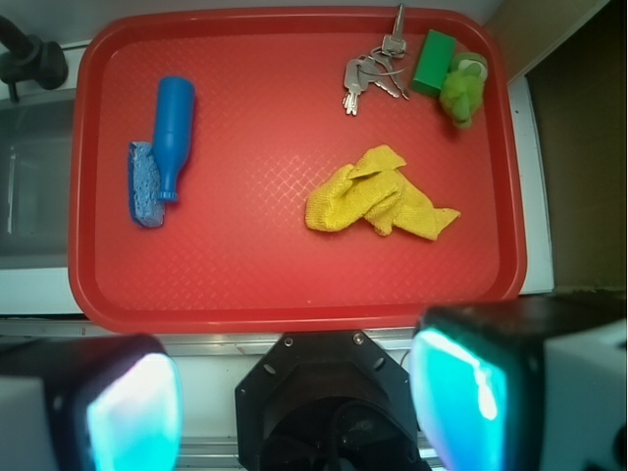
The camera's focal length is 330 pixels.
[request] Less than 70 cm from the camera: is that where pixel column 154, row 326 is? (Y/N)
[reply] Y
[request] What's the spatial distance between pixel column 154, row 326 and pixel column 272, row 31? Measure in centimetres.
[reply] approximately 31.1 cm
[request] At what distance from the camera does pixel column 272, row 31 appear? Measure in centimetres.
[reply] approximately 32.3 cm
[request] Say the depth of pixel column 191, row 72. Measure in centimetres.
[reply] approximately 32.2 cm
